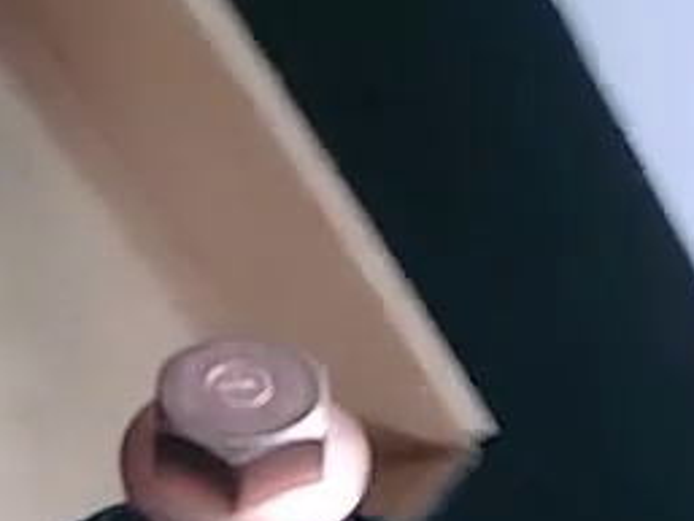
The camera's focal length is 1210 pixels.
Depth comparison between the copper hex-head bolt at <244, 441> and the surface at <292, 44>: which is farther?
The surface at <292, 44>.

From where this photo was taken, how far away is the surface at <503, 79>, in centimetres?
Approximately 30.6 cm.

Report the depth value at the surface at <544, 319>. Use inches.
Approximately 11.7 in.

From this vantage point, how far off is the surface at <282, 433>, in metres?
Approximately 0.104 m.

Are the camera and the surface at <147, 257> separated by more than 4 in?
Yep.

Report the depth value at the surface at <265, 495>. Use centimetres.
Approximately 10.6 cm.

